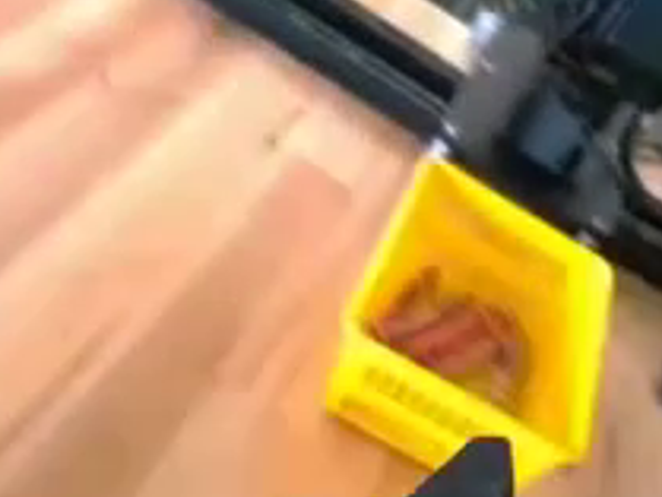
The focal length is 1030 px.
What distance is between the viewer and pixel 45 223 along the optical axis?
1.515ft

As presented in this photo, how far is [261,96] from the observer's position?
1.975ft

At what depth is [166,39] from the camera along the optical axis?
602 millimetres

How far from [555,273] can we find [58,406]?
0.838 ft

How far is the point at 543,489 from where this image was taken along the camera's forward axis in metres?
0.467

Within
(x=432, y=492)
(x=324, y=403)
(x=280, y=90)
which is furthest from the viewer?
(x=280, y=90)

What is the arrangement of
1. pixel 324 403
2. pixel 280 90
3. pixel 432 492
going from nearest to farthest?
pixel 432 492, pixel 324 403, pixel 280 90

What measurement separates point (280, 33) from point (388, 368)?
0.302 meters

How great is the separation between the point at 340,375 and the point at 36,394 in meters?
0.114

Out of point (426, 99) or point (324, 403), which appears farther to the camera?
point (426, 99)

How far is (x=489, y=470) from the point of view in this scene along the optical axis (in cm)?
9.2

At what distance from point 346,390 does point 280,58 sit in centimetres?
27.5

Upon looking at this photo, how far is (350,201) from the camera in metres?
0.569

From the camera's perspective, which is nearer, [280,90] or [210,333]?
[210,333]

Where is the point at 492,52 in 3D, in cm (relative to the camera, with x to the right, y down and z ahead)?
(11.4, -13.7, 71.7)

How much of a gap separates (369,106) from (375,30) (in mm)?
63

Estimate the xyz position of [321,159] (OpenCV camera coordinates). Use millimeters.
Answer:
(-3, -49, 585)

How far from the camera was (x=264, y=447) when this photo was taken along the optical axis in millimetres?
421

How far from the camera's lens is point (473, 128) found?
2.061 feet

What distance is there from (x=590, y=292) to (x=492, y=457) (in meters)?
0.429

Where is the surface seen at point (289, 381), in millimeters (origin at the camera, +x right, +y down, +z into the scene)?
(-16, 58, 453)

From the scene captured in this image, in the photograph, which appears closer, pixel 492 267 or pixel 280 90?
pixel 492 267

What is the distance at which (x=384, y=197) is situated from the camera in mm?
583
